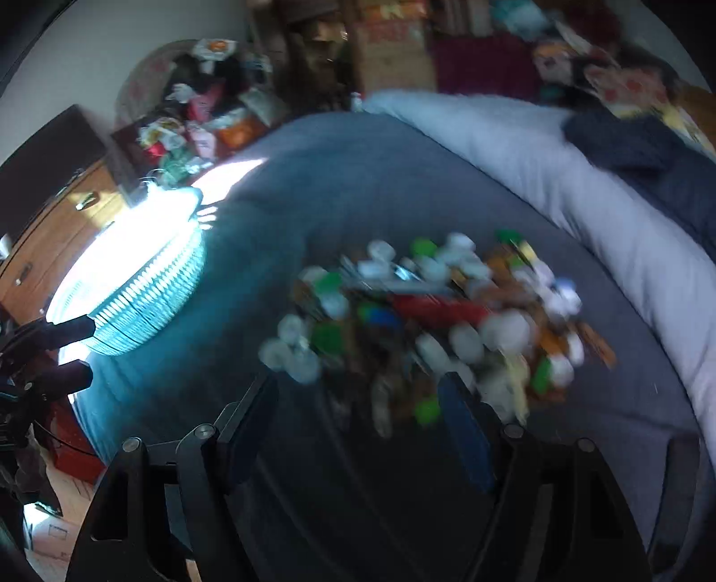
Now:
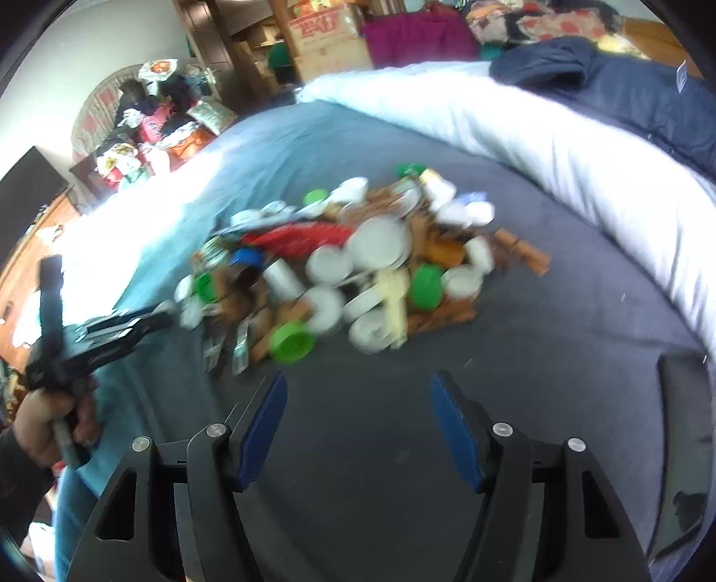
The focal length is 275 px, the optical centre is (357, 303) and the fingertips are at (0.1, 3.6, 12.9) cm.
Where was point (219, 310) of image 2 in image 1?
[351, 368]
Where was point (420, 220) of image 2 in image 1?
[539, 314]
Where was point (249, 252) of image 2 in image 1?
[390, 315]
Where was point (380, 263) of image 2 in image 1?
[511, 351]
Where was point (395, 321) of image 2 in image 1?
[519, 404]
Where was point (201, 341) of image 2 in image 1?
[325, 395]
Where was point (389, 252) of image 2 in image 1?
[520, 343]
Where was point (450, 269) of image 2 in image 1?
[554, 360]
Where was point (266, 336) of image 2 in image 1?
[405, 401]
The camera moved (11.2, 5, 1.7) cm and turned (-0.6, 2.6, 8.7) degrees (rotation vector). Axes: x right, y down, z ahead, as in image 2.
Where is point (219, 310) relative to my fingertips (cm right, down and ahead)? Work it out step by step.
In image 1: (351, 368)
Lens distortion: too large to triangulate
Estimated depth ≈ 22.2 cm
Right of the camera ≈ -12.2 cm
Down from the camera ≈ 0.6 cm
From the fingertips = (right, down, depth) - fingertips = (-12.2, 0.6, 22.2) - (0.1, 3.6, 12.9) = (-12.3, -3.0, 9.3) cm
Between the fingers? no
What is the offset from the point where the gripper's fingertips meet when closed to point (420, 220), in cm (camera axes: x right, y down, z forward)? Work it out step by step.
In image 1: (539, 314)
Lens distortion: too large to triangulate
Estimated depth ≈ 21.0 cm
Right of the camera ≈ 5.1 cm
Down from the camera ≈ -6.6 cm
From the fingertips = (right, down, depth) - fingertips = (5.1, -6.6, 21.0) - (0.1, 3.6, 12.9) = (5.0, -10.2, 8.1) cm
Between the fingers? no
